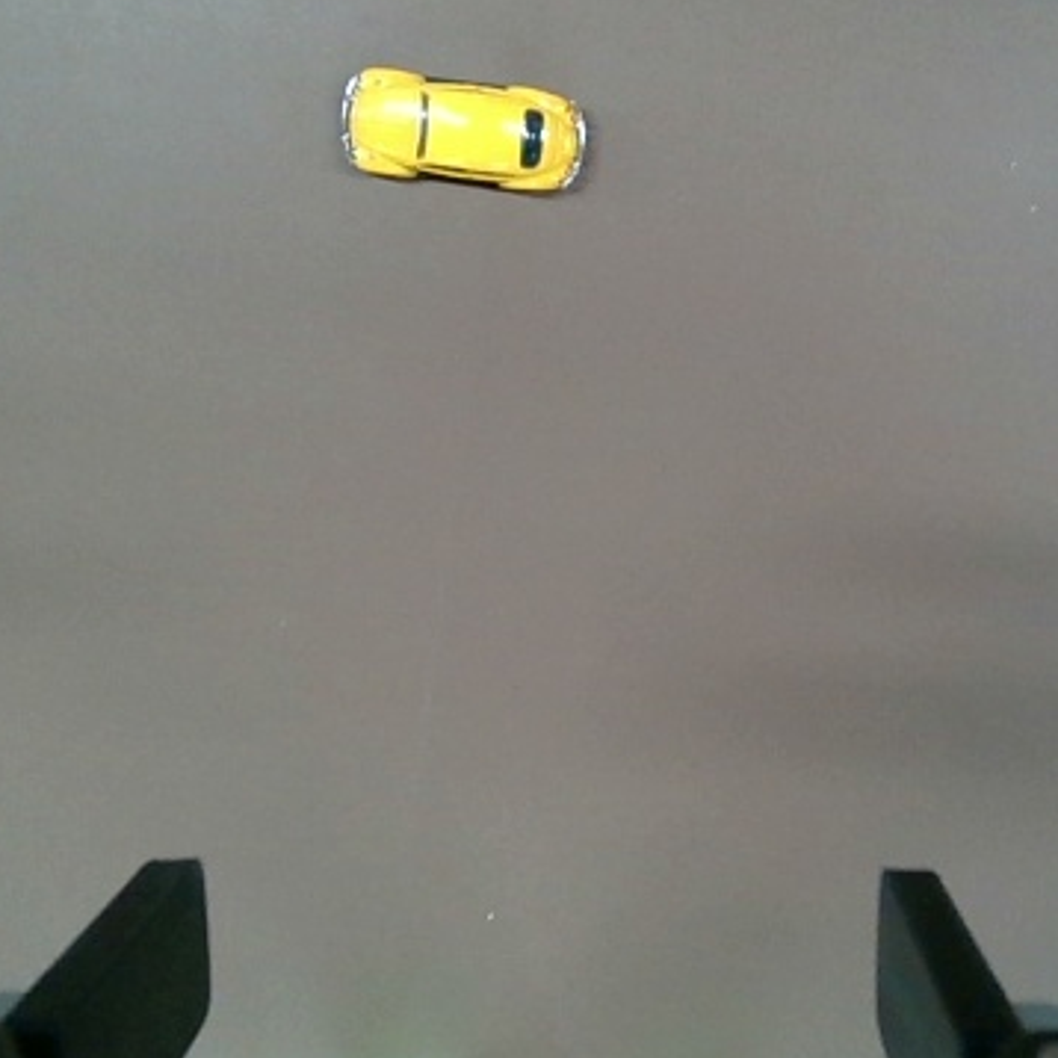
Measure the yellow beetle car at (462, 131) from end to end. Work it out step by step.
Real span ≈ 11.3 cm
Edge pixels: (342, 118), (585, 146)
Span in the image = √((585 - 342)² + (146 - 118)²) = 245 px
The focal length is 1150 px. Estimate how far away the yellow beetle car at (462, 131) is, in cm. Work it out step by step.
Depth = focal length × real span / span in the image = 1150 × 11.3 / 245 = 53.0 cm
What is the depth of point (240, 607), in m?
0.60
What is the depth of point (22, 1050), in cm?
11.2
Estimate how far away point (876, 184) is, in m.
0.55
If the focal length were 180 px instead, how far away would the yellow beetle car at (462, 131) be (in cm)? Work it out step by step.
Depth = focal length × real span / span in the image = 180 × 11.3 / 245 = 8.3 cm
